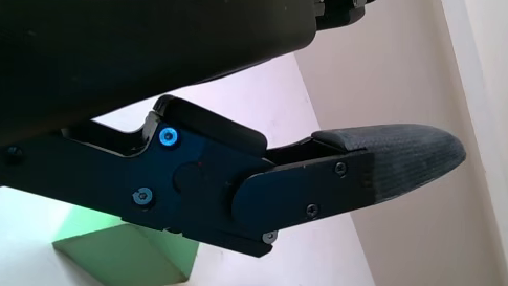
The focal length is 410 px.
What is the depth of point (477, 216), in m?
0.622
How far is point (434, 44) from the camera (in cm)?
55.9
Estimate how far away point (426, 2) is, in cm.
54.3
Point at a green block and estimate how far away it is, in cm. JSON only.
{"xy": [125, 253], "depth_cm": 17.2}
